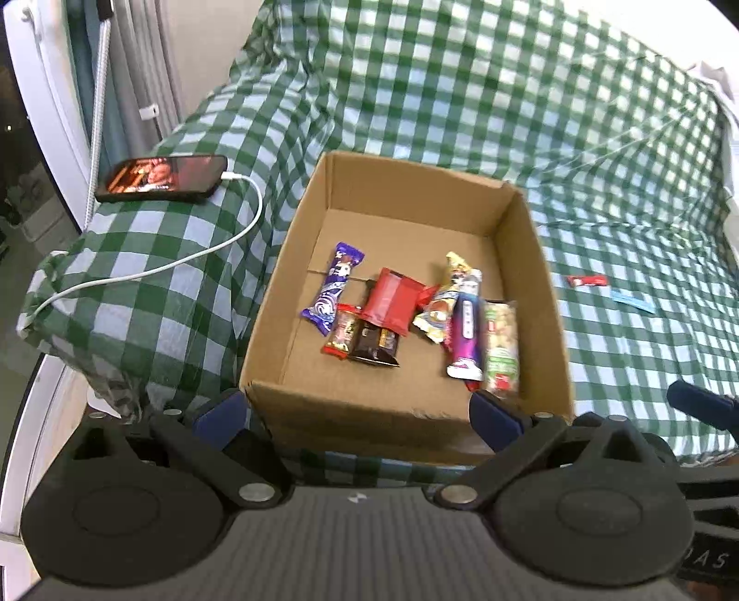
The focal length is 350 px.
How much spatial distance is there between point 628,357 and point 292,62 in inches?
30.86

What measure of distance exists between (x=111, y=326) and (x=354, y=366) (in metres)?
0.239

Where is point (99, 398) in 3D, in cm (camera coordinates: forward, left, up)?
(70.9, 70.5, -24.3)

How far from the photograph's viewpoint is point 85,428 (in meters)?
0.070

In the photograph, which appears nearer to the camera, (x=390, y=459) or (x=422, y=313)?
(x=390, y=459)

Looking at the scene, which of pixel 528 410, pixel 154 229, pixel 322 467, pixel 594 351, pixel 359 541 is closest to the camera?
pixel 359 541

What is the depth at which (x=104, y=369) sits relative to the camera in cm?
22.7

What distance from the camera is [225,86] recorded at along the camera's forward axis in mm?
500

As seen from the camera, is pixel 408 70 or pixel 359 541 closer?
pixel 359 541

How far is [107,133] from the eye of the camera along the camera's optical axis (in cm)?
55.0

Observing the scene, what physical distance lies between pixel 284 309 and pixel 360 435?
142 millimetres

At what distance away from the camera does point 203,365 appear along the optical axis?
29.6 centimetres

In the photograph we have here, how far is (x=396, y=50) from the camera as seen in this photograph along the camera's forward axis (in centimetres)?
52.7

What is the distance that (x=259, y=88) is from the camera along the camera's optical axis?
48.5 cm

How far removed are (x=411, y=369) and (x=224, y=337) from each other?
0.198 meters

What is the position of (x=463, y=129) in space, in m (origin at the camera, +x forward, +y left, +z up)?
(0.611, -0.212, 0.365)

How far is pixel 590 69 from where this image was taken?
46.6cm

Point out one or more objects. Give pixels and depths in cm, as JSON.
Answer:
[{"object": "phone", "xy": [162, 178], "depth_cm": 31.0}]
